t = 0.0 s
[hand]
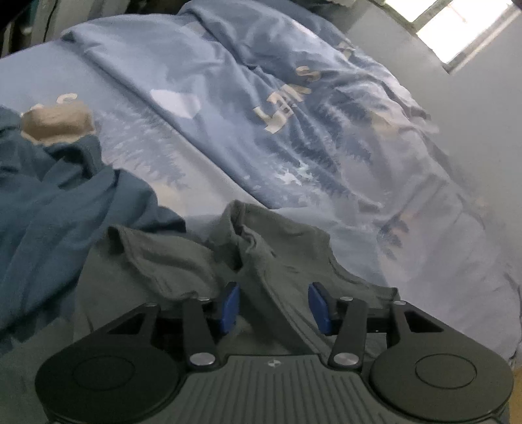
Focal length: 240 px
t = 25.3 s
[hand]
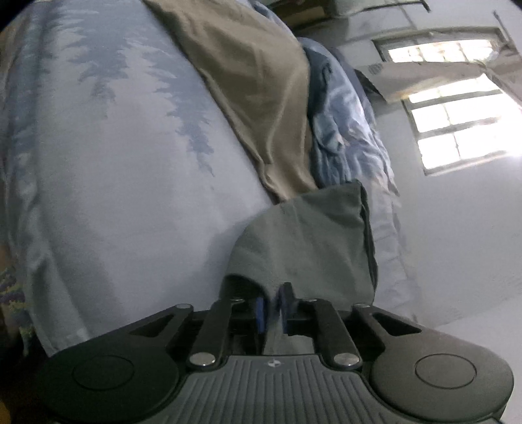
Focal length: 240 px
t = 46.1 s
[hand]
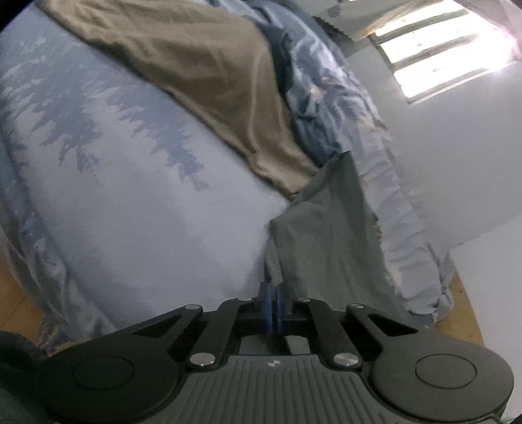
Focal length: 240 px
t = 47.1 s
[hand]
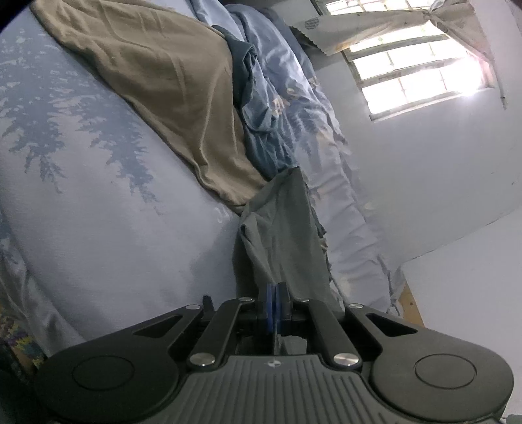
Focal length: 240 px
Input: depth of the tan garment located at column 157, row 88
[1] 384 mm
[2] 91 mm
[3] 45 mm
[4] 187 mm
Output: 4
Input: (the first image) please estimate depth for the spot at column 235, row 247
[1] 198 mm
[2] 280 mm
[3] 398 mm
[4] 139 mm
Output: 1
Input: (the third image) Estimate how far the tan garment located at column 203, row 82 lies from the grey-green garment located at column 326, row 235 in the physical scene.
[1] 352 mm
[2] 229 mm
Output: 2
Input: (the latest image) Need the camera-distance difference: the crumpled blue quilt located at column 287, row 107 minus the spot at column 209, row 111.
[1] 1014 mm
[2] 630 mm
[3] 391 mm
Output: 2
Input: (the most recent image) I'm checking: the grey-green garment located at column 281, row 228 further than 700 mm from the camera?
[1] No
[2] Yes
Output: 1
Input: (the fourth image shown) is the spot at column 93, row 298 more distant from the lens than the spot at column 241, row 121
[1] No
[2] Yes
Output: 1
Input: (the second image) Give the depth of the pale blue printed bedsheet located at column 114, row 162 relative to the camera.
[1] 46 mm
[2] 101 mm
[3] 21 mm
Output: 2
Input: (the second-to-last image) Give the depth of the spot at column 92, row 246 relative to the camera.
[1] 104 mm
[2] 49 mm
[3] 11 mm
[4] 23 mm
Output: 1
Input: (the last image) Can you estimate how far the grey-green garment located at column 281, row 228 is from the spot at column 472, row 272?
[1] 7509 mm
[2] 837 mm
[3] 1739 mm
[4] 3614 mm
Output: 3
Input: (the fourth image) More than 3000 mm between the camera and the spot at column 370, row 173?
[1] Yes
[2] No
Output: 2
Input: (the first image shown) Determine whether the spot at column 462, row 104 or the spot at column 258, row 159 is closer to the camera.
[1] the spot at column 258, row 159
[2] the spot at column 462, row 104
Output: 1
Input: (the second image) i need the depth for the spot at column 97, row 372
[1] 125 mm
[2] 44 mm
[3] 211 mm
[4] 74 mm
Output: 2
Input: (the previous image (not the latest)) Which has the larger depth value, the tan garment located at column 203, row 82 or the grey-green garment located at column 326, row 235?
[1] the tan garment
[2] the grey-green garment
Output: 2
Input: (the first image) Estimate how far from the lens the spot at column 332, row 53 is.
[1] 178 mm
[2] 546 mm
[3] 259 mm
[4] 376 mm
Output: 2
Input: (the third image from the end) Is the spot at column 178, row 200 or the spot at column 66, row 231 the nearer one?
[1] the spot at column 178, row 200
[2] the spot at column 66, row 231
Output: 2
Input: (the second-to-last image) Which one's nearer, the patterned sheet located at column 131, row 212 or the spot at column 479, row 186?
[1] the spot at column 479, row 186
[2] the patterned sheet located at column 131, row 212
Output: 2
